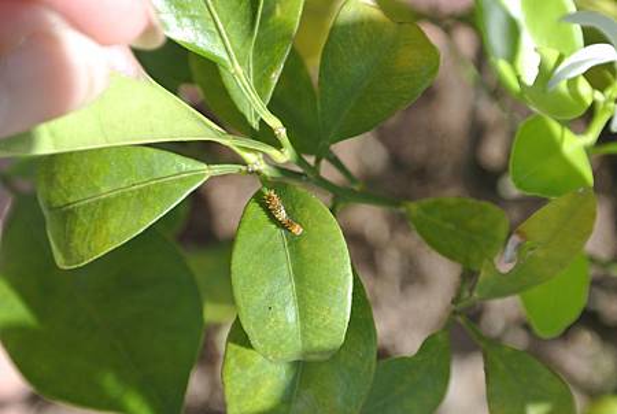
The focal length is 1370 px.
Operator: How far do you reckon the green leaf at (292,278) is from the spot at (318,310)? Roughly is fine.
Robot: 0.01 metres
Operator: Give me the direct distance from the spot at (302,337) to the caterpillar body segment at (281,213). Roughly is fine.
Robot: 0.03 metres
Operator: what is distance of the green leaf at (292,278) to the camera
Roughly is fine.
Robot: 0.29 metres
